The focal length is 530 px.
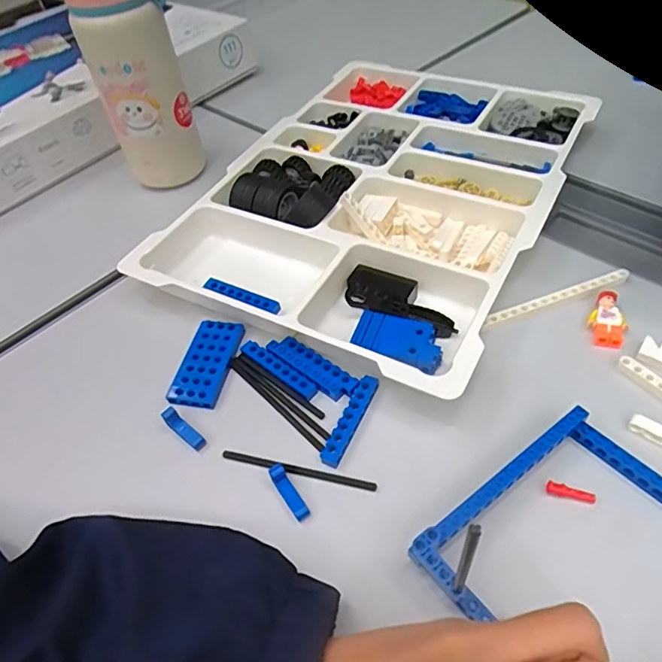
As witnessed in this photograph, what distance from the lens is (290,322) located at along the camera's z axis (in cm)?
34.5

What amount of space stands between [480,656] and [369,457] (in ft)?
0.454

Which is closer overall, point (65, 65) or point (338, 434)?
point (338, 434)

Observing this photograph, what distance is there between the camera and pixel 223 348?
365mm

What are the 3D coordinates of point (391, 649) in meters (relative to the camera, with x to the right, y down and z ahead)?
(0.023, 0.120, 0.200)

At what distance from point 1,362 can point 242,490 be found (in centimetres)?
21.8

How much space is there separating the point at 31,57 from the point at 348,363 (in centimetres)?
57.9

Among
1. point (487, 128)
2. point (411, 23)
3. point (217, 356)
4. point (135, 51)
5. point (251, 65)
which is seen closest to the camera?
point (217, 356)

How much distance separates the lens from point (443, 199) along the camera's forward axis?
1.457ft

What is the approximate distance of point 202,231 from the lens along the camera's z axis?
17.39 inches

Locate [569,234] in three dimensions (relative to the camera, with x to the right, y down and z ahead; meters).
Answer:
(0.194, -0.078, 0.430)

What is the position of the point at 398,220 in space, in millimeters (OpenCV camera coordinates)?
(54, -89, 427)

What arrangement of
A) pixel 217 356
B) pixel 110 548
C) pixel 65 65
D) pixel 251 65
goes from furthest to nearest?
pixel 251 65 → pixel 65 65 → pixel 217 356 → pixel 110 548

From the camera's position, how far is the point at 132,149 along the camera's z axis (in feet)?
1.557

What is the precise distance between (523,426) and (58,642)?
25.7cm

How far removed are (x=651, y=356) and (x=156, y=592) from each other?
31.1cm

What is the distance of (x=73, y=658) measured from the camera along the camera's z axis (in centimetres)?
20.6

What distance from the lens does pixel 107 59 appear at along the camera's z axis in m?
0.410

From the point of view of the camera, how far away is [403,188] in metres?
0.450

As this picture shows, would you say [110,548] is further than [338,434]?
No

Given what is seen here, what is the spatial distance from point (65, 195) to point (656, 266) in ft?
1.686

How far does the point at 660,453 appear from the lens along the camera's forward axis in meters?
0.295

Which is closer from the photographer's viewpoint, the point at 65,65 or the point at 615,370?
the point at 615,370
